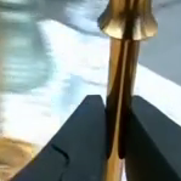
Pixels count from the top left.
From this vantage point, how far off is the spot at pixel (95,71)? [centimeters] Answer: about 33.6 cm
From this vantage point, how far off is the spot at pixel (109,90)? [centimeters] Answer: about 9.7 cm
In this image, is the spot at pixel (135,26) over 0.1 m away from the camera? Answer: no
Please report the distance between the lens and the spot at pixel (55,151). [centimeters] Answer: about 7.4 cm
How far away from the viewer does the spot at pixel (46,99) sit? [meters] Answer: about 0.298 m
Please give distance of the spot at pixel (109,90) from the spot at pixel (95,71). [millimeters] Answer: about 240 mm
